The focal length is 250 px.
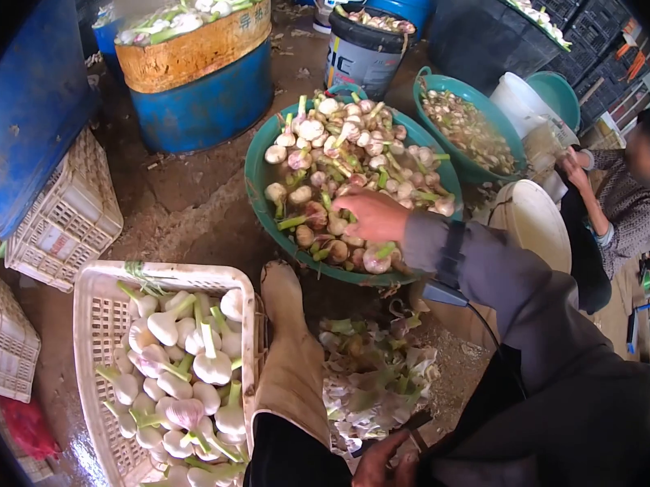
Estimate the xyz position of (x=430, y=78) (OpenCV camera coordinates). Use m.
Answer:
(0.405, -0.644, 0.746)

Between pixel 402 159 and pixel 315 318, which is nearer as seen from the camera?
pixel 315 318

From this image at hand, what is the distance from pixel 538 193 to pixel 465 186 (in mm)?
331

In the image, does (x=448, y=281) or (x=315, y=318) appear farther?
(x=315, y=318)

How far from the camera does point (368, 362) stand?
0.449 m

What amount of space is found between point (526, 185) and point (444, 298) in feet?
1.464

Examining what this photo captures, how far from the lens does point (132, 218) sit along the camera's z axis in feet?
1.887

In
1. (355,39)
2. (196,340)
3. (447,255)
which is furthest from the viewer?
(355,39)

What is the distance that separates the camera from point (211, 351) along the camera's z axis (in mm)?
311

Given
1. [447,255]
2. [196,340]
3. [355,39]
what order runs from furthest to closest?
[355,39] > [196,340] > [447,255]

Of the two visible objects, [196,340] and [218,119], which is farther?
[218,119]

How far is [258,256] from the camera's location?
616 millimetres

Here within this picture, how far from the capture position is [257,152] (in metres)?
0.538

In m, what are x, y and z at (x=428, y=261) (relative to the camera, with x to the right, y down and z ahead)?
(0.132, 0.023, 0.296)

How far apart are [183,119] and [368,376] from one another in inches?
29.13

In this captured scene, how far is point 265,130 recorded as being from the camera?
552 mm

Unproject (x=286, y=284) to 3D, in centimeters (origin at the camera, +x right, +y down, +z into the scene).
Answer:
(-7.9, 8.6, 50.9)

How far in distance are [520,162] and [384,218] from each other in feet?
2.748

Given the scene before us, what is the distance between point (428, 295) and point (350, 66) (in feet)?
2.483

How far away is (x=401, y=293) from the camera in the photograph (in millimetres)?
623

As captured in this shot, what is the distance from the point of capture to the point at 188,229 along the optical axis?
1.959 ft

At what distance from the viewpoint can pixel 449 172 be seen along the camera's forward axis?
596mm

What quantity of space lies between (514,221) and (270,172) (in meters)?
0.563
